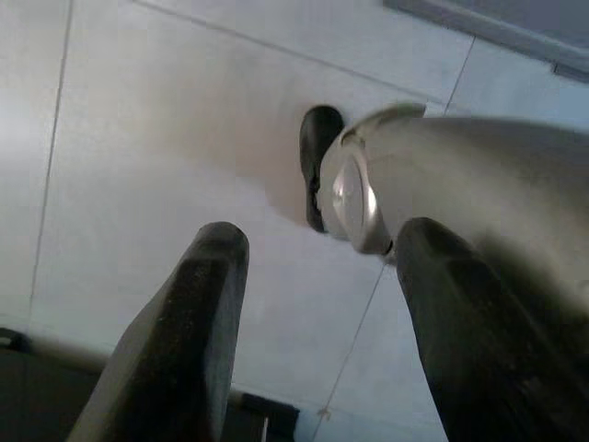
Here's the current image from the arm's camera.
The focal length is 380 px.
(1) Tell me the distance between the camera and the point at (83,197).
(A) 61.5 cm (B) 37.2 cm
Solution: A
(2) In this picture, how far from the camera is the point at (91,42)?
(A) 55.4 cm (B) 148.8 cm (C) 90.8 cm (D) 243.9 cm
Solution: A
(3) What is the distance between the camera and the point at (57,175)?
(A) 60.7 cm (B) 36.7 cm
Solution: A
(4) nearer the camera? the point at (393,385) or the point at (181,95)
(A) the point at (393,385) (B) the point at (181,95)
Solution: B
